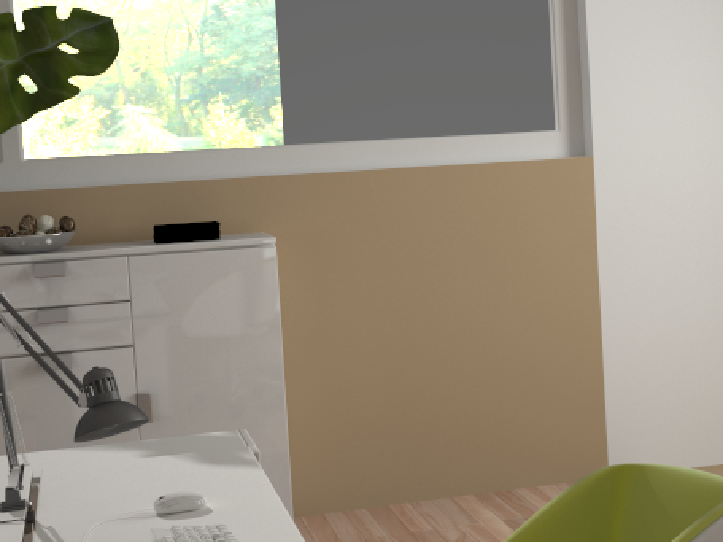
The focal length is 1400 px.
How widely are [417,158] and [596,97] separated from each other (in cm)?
76

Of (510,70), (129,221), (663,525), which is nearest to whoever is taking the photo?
(663,525)

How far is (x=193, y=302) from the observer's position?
4895mm

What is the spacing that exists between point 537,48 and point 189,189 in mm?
1502

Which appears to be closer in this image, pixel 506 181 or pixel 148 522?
pixel 148 522

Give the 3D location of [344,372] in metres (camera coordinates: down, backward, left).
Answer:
(0.39, -5.40, 0.06)

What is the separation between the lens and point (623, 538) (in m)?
2.50

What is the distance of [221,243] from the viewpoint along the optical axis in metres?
4.90

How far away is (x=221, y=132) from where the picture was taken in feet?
17.6

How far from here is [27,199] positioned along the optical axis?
512 centimetres

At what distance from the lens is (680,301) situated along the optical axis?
5654 millimetres

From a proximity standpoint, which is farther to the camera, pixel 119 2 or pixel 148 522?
pixel 119 2

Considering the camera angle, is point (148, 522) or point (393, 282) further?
point (393, 282)

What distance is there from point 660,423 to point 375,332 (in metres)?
1.26

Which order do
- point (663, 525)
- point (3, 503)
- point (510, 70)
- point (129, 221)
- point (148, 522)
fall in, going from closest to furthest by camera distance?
point (663, 525) → point (148, 522) → point (3, 503) → point (129, 221) → point (510, 70)

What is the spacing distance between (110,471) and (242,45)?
8.02 ft

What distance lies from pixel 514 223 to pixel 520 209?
0.06 m

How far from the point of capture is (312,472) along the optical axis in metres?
5.41

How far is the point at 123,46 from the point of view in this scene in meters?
5.26

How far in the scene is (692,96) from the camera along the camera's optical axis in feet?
18.3

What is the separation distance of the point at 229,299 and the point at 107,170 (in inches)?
29.8

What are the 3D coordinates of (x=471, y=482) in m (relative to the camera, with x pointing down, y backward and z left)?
(0.83, -5.54, -0.44)

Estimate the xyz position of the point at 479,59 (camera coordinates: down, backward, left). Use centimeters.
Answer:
(-84, -552, -47)
